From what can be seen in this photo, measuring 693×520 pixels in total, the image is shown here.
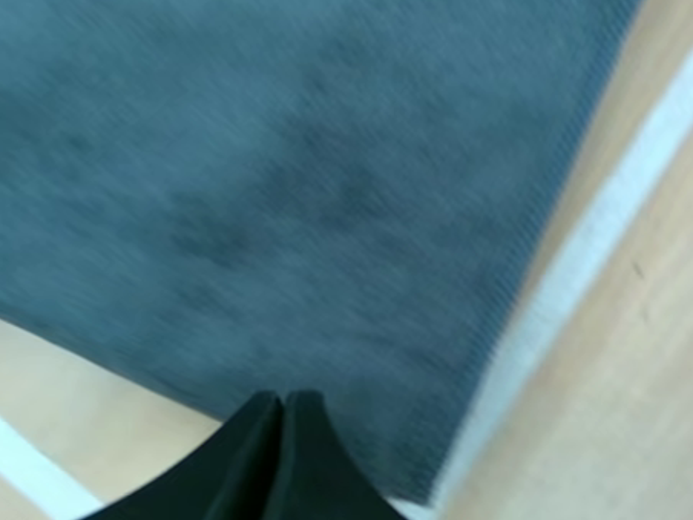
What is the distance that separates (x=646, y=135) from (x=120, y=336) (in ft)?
0.549

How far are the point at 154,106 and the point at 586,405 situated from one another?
0.510ft

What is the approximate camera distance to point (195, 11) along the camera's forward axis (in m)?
0.185

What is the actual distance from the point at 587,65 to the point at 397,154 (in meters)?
0.063

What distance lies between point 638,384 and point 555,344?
26 mm

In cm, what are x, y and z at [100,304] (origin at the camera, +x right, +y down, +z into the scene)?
(-7.1, 1.3, 17.1)

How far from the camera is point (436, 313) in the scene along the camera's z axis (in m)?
0.158

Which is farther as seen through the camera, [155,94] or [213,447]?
[155,94]

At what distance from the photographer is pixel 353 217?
172 mm

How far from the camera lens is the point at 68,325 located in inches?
6.74

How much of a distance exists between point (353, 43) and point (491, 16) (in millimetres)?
43

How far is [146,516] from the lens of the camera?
6.5cm

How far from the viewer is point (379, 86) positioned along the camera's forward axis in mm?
178

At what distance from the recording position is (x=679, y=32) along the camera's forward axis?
183 millimetres

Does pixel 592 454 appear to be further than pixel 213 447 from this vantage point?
Yes

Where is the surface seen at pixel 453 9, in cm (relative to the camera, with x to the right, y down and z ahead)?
(3.2, -7.6, 18.0)

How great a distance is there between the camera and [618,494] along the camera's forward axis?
6.46 inches

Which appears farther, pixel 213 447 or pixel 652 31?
pixel 652 31

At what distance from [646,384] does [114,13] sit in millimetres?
196

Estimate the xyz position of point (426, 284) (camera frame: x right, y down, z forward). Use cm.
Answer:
(2.2, 0.7, 16.2)

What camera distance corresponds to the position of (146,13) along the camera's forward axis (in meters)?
0.186
